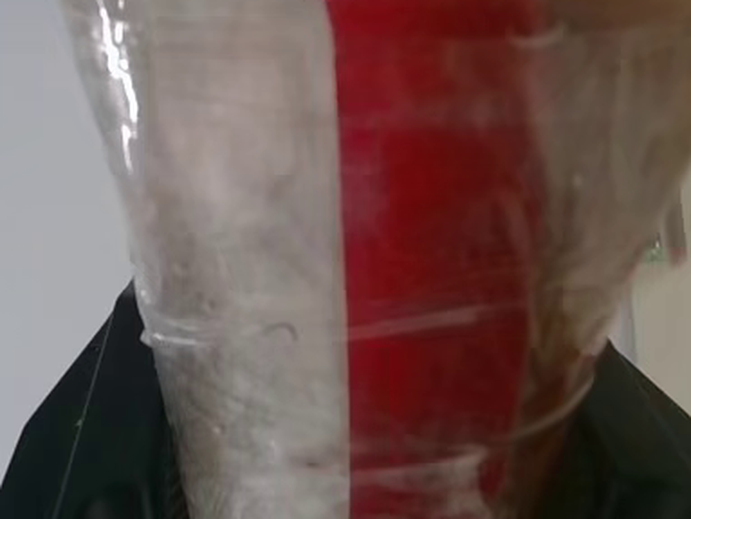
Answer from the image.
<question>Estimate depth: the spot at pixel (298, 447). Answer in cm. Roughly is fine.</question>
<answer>7 cm</answer>
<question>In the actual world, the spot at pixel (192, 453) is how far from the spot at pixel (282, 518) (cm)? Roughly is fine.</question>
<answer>1 cm</answer>
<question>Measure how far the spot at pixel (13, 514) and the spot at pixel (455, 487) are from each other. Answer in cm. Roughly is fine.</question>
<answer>4 cm</answer>
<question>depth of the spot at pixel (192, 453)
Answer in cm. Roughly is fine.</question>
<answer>7 cm</answer>
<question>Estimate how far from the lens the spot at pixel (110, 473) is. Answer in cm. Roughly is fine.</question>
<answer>6 cm</answer>
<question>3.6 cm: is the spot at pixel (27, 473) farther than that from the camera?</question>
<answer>yes</answer>
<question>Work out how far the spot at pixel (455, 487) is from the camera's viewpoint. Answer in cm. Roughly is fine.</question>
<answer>7 cm</answer>
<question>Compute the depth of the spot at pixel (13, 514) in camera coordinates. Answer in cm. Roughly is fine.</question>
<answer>6 cm</answer>
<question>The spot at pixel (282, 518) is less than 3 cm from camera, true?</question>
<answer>no</answer>
